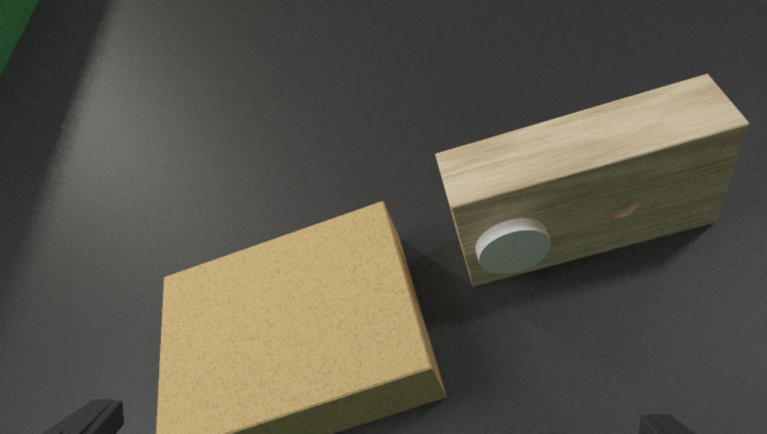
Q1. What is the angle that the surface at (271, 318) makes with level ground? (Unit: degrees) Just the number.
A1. 0

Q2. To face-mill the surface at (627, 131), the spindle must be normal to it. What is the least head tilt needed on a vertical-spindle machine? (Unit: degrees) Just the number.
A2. 0

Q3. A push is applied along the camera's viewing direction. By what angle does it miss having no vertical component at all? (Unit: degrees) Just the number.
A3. 50

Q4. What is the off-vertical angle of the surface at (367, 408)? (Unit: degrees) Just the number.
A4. 0

